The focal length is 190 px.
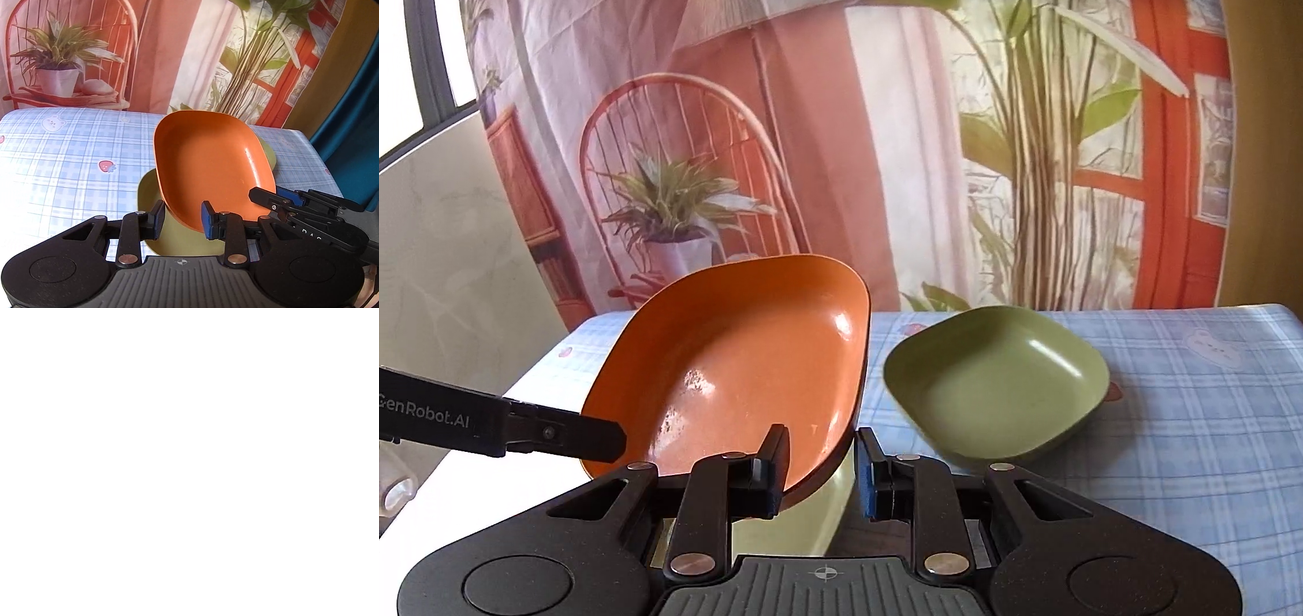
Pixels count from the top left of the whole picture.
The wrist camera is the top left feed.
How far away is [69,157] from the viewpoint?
0.266 metres

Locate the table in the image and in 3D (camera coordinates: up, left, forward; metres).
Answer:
(62,162), at (-0.012, 0.205, 0.256)

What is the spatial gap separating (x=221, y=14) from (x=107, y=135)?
344mm

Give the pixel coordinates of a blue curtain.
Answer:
[360,142]

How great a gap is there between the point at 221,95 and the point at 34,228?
49.3 cm

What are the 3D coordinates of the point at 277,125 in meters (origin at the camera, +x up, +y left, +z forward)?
(0.091, -0.279, 0.553)

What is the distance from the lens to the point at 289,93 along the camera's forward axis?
474 mm

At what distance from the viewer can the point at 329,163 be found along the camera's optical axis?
1.806 ft

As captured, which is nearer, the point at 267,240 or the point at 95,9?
the point at 267,240

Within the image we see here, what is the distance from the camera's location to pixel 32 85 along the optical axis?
0.350m

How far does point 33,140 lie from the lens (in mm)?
260

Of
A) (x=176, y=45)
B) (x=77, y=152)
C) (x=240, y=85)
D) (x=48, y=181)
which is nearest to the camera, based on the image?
(x=48, y=181)

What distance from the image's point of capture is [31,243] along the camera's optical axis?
0.156m

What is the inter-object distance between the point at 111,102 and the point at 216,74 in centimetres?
27.9

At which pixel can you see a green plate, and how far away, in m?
(151, 191), 0.247 m

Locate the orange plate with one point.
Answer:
(211, 167)

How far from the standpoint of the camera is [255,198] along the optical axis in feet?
0.640

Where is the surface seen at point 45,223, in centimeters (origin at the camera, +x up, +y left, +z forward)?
(-9.2, 19.0, 18.3)

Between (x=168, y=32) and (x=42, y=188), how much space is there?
37.8 centimetres

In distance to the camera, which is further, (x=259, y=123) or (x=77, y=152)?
(x=259, y=123)

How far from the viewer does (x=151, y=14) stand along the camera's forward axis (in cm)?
30.3
